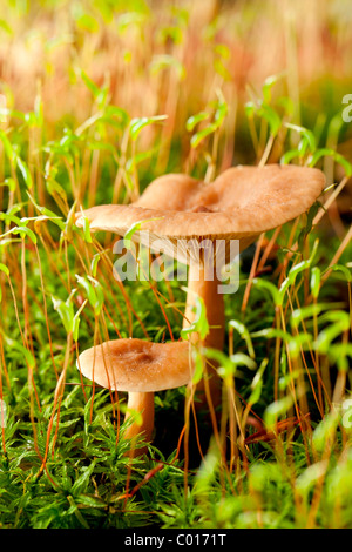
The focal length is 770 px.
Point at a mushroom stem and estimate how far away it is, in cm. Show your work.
Location: (215, 322)
Edges: (203, 266), (215, 406)
Apparent size = sqrt((215 - 203)^2 + (406 - 266)^2) = 141 px
True size ≈ 2.5 cm
Depth = focal length * true size / apparent size = 770 * 2.5 / 141 = 13.7 cm
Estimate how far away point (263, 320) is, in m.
0.153
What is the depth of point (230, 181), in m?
0.141
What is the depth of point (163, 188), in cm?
14.1
